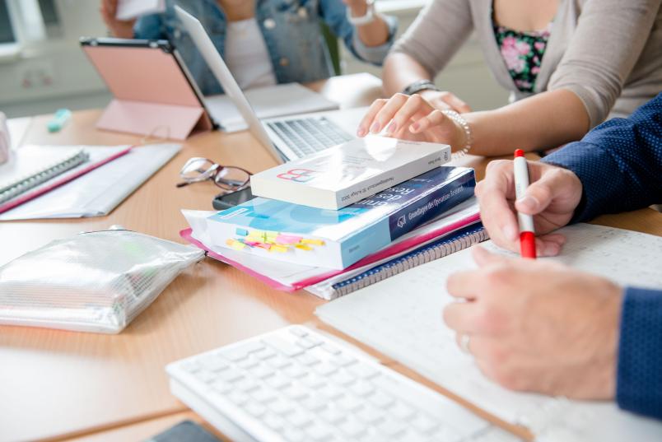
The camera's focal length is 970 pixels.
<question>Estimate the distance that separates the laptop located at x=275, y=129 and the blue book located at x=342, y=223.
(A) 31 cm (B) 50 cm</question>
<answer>B</answer>
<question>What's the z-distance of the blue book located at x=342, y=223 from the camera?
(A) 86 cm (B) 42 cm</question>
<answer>A</answer>
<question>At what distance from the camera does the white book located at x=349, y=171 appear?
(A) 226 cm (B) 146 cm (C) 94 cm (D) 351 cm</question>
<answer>C</answer>
